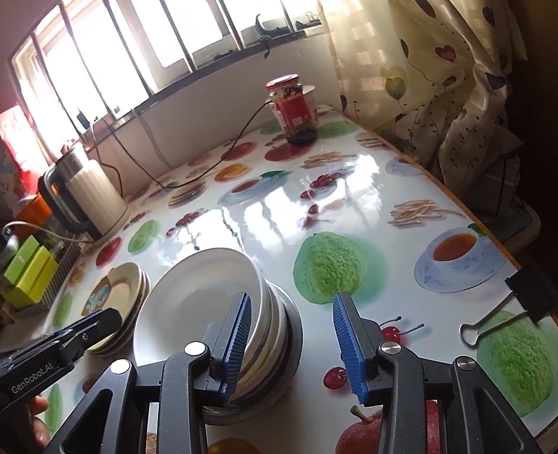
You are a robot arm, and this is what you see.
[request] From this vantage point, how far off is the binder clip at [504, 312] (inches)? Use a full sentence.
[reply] Looking through the camera, the binder clip at [504, 312] is about 5.5 in away.
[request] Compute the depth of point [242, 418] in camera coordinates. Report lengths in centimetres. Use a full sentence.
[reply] Seen from the camera, point [242, 418] lies at a depth of 13.1 cm.
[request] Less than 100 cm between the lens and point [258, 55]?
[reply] Yep.
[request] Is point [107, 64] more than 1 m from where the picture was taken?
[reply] Nope.
